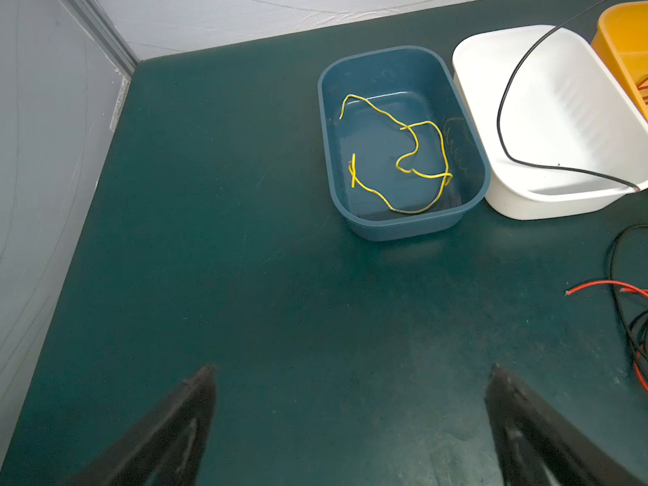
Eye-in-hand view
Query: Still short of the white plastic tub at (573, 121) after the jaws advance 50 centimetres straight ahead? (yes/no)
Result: no
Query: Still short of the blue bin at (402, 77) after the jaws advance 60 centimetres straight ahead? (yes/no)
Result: no
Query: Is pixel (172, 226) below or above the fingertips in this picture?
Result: above
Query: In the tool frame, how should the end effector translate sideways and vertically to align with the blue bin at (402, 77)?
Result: 8.4 centimetres right, 7.7 centimetres up
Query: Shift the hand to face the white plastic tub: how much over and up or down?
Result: 29.8 centimetres right, 3.0 centimetres up
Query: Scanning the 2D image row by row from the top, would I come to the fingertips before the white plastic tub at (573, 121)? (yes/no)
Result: no
